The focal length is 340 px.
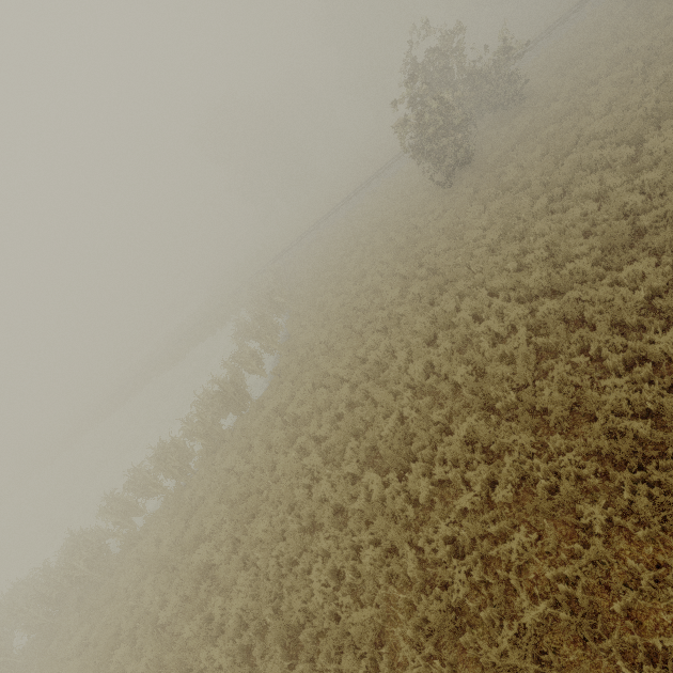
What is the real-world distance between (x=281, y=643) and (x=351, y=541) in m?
2.55

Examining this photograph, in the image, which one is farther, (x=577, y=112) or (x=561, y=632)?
(x=577, y=112)

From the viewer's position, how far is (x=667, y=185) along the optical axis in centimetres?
913

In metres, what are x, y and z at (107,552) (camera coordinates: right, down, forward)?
(-10.53, 9.94, 15.59)

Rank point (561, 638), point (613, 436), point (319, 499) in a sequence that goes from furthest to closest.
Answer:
point (319, 499) → point (613, 436) → point (561, 638)

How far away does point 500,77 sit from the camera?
19834mm

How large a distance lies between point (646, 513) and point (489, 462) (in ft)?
8.91

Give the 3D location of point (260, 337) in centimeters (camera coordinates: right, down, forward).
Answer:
(-465, 4, 2075)

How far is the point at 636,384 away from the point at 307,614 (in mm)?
8408

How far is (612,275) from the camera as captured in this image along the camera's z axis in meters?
8.56

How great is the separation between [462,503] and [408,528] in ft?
5.02

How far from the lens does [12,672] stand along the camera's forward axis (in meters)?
13.9

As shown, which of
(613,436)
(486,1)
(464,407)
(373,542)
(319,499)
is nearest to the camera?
(613,436)

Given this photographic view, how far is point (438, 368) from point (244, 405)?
10828 mm

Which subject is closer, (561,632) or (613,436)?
(561,632)

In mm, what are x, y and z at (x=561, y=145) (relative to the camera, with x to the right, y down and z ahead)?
(9168, -7775, 14028)

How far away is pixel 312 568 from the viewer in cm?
841

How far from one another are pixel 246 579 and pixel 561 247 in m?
13.0

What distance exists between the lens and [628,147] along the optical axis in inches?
437

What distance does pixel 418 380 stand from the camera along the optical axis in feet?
34.3
